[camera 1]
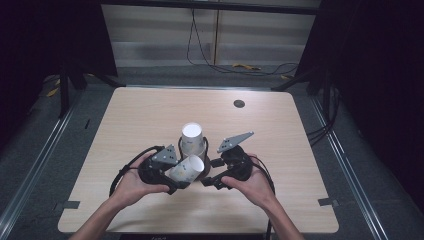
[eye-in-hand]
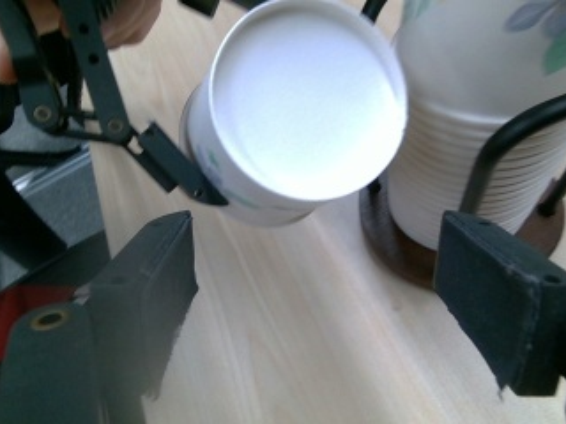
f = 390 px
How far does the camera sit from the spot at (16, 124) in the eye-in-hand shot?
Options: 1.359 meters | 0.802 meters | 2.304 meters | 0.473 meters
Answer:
1.359 meters
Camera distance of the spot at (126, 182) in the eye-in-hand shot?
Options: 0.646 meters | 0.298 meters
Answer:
0.298 meters
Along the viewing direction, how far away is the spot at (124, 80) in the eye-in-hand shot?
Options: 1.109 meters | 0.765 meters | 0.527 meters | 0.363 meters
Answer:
0.363 meters
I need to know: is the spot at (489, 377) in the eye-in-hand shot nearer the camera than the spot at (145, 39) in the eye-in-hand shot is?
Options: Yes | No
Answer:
Yes
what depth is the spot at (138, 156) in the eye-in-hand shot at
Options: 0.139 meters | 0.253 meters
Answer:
0.139 meters
